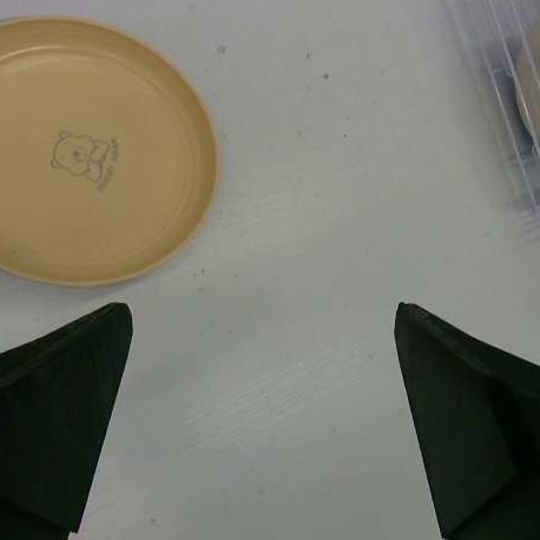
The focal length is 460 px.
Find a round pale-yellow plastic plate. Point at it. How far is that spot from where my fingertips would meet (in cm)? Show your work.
Where the fingertips would meet: pixel (260, 314), depth ≈ 14.9 cm
Round pale-yellow plastic plate: pixel (61, 150), depth ≈ 34.0 cm
Ahead = object depth - fingertip depth = 34.0 - 14.9 = 19.1 cm
Right of the fingertips ≈ -15.5 cm
Down from the fingertips ≈ -10.0 cm
Distance = √(ahead² + right² + down²) = √(19.1² + (-15.5)² + (-10.0)²) = 26.6 cm
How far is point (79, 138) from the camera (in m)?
0.345
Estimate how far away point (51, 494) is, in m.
0.098
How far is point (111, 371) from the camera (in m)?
0.133
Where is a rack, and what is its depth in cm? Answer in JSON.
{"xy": [496, 6], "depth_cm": 55.9}
